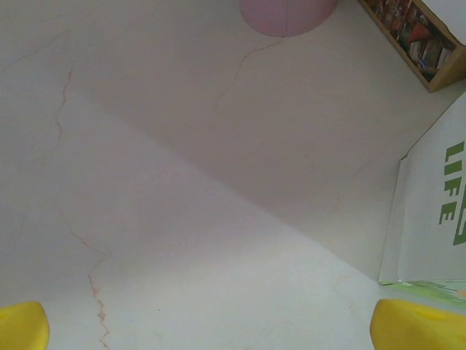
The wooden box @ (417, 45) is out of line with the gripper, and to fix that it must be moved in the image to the left.
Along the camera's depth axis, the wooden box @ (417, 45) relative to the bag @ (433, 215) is farther.
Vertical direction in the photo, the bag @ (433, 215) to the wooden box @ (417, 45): up.
